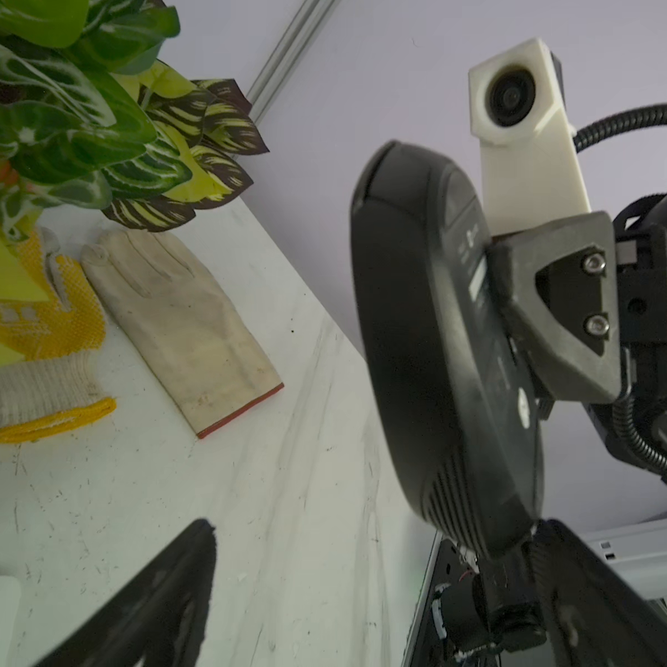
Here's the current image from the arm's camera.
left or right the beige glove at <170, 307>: left
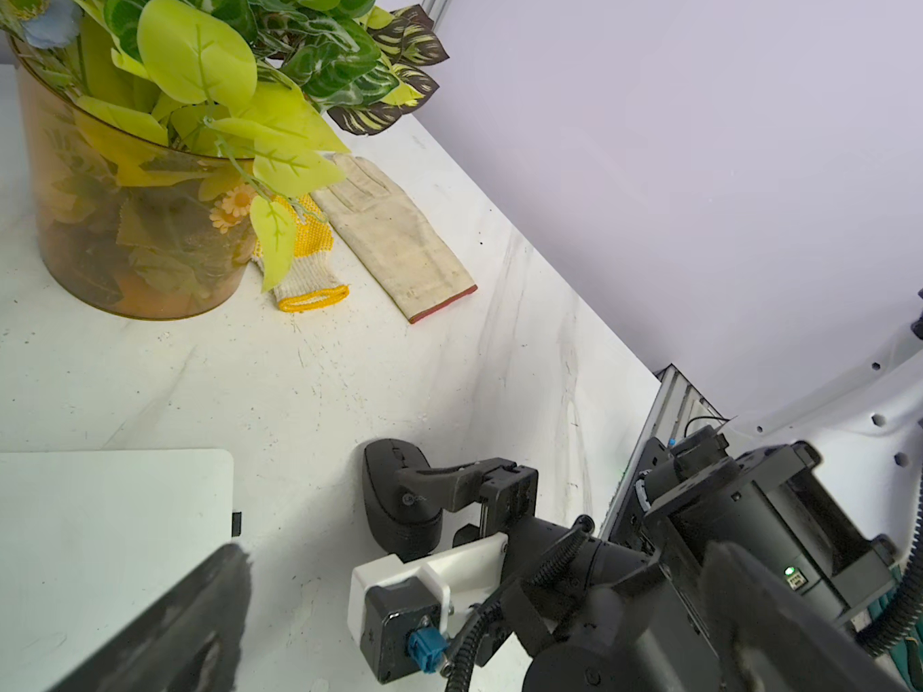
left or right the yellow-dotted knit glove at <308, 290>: left
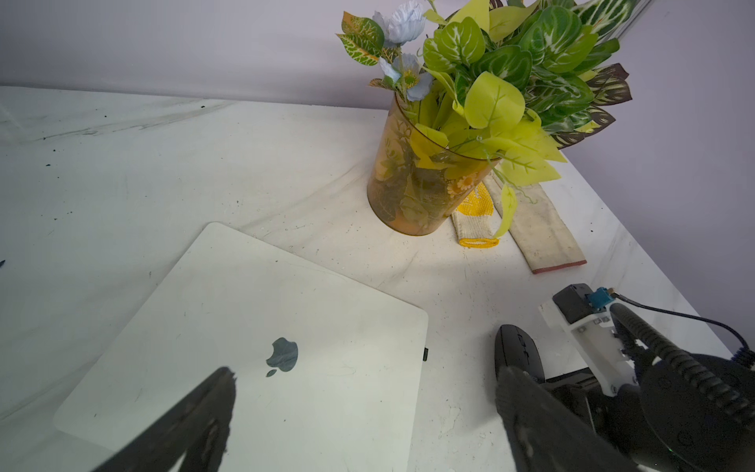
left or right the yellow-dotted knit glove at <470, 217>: right
